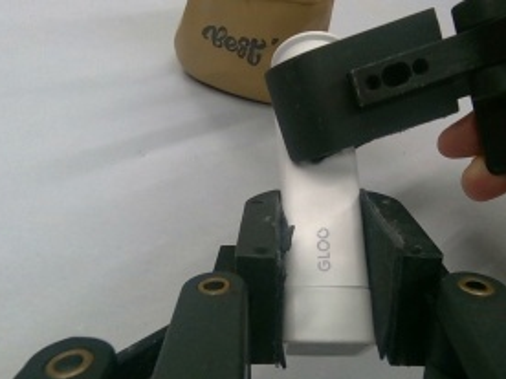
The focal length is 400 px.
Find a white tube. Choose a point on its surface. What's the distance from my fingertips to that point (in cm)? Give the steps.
Where the fingertips would meet: pixel (314, 226), depth ≈ 11.2 cm
White tube: pixel (329, 317), depth ≈ 8.1 cm
Ahead = object depth - fingertip depth = 8.1 - 11.2 = -3.1 cm
Right of the fingertips ≈ 0.0 cm
Down from the fingertips ≈ 1.8 cm
Total distance = sqrt(ahead^2 + right^2 + down^2) = sqrt((-3.1)^2 + 0.0^2 + 1.8^2) = 3.6 cm
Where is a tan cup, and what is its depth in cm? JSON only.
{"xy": [231, 32], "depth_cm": 19.5}
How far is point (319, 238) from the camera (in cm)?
8.7
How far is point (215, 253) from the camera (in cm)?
15.8
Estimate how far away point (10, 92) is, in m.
0.196
